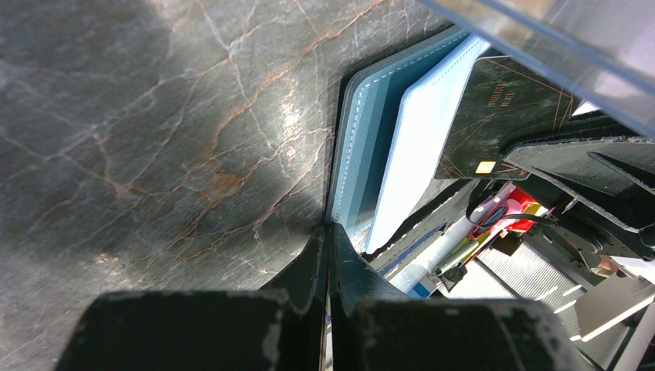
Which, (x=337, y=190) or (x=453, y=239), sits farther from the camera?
(x=453, y=239)

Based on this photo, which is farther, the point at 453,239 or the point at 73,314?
the point at 453,239

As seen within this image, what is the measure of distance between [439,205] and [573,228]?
0.554 ft

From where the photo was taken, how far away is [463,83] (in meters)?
0.133

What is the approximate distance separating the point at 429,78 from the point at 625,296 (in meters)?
1.109

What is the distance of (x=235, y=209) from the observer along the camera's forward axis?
96 mm

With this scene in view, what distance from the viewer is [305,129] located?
9.3cm

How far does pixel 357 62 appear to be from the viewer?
3.51 inches

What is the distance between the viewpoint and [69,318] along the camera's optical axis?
0.265 ft

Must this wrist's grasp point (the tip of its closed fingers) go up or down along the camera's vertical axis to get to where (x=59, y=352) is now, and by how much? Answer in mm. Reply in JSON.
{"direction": "down", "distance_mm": 25}

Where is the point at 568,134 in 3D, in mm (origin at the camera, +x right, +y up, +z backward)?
(113, 25, -159)

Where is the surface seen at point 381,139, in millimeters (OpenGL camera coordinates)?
(17, 17, -119)

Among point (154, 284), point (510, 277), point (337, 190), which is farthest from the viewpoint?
point (510, 277)

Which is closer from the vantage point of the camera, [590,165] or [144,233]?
[144,233]

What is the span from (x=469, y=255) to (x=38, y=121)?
79.6 centimetres

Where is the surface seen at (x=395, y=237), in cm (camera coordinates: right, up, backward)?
(5.1, -4.1, -27.3)

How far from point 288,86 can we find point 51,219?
0.053 metres

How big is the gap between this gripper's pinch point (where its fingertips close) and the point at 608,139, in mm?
133

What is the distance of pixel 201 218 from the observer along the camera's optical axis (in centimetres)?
8.9

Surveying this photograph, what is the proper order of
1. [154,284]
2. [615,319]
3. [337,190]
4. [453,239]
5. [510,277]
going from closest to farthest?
[154,284]
[337,190]
[453,239]
[615,319]
[510,277]

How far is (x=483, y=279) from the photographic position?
3.539 metres

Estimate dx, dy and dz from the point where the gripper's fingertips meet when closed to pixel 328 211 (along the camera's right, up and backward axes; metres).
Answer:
(0.000, 0.008, 0.013)

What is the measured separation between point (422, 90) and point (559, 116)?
0.317 feet

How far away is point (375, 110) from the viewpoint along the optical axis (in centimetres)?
10.3

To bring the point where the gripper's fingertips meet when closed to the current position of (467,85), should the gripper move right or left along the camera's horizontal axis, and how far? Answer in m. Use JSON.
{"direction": "right", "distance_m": 0.058}

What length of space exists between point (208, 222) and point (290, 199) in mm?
30

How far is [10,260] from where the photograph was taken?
2.38 inches
